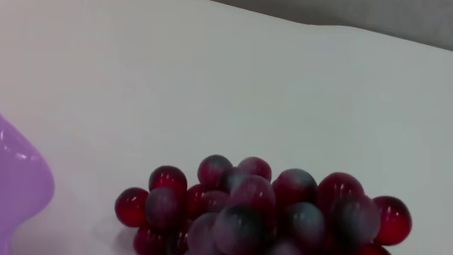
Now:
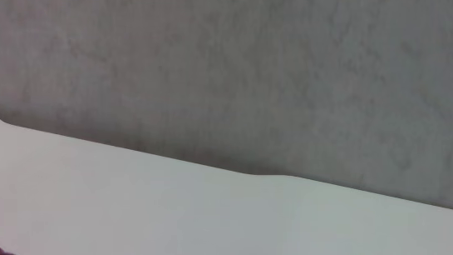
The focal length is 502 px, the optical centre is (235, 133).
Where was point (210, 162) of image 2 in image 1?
[257, 7]
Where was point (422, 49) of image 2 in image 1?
out of view
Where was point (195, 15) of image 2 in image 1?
out of view
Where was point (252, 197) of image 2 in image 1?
[308, 53]
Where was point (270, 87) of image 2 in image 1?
out of view
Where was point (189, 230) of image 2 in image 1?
[239, 92]
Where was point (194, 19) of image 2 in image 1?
out of view
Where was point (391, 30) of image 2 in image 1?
out of view
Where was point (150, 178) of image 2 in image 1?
[190, 26]
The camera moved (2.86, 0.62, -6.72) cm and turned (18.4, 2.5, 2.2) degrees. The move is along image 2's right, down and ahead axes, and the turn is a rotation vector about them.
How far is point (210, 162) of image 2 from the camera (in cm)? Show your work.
Match in image 1: (257, 7)
Lens distortion: small
With the camera's turn undone = (257, 7) rotated by (-18.4, -2.5, -2.2) degrees = (233, 171)
Disparity in x = 233 - 210 = 23 px
Pixels from centre = 233 - 235 = -2 px
Depth = (focal length × move right - pixels from centre × move ahead) / disparity = (502 × 2.86 - (-2) × (-6.72)) / 23 = (1435.72 - 13.44) / 23 = 1422.28 / 23 = 61.8 cm
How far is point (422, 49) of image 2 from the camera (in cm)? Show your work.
Match in image 1: out of view, so can't triangulate
Depth by eye ≈ 52.0 cm
